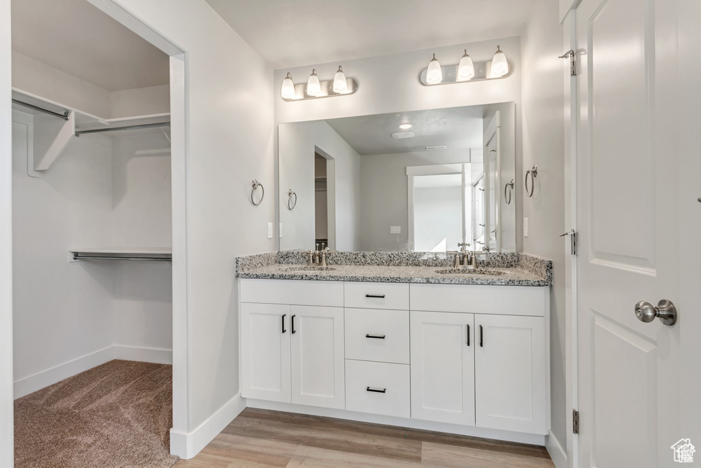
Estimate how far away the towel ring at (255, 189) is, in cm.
234.0
